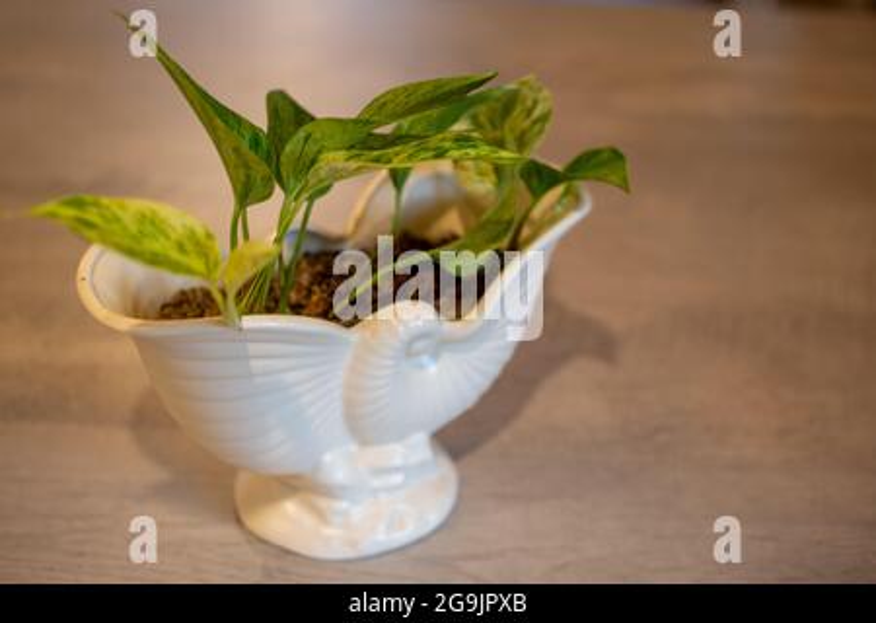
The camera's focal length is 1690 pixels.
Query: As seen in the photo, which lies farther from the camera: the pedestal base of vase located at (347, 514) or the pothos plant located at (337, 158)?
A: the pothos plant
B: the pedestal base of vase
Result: B: the pedestal base of vase
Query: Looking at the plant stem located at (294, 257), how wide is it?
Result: 3mm.
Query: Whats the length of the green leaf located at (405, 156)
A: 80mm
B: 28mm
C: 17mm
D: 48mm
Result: A: 80mm
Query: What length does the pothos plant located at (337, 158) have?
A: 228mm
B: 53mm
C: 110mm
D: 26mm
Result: A: 228mm
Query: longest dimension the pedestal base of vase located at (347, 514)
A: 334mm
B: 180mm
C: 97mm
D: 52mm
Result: C: 97mm
